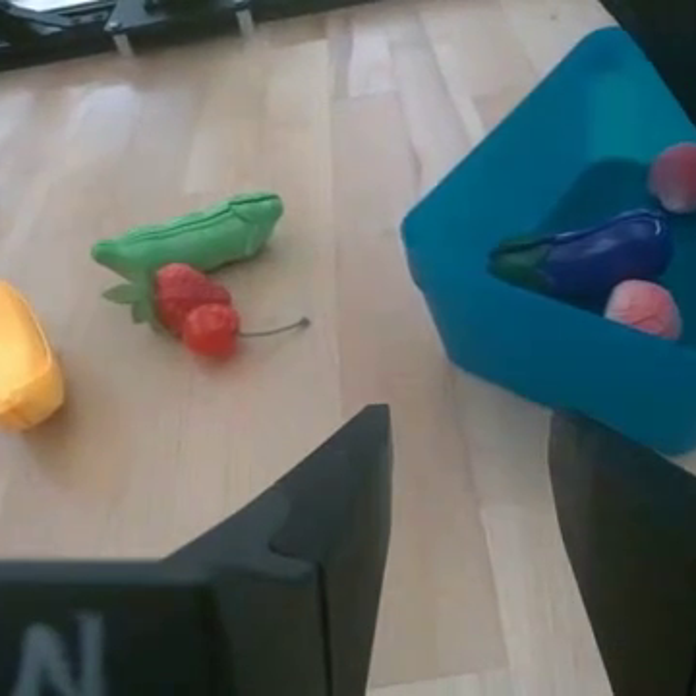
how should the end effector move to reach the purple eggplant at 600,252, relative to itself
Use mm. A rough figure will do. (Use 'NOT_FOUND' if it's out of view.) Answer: Right by 70mm, up by 1mm, forward by 162mm
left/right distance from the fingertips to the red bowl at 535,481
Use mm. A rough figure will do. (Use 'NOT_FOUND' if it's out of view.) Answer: NOT_FOUND
